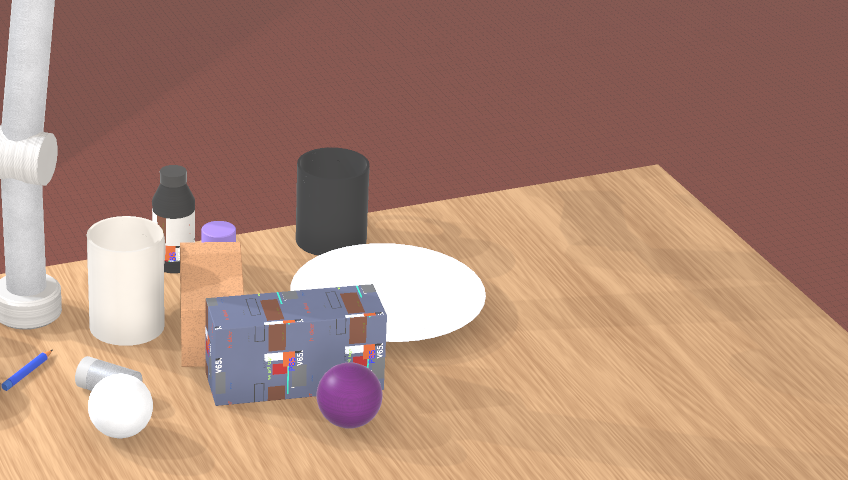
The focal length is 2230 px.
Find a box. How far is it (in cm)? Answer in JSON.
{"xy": [290, 341], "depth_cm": 227.4}
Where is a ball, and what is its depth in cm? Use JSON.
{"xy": [349, 395], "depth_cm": 222.5}
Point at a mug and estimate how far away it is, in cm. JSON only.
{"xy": [331, 199], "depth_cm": 253.7}
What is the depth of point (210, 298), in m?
2.299
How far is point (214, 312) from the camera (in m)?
2.275
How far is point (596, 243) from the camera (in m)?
2.631
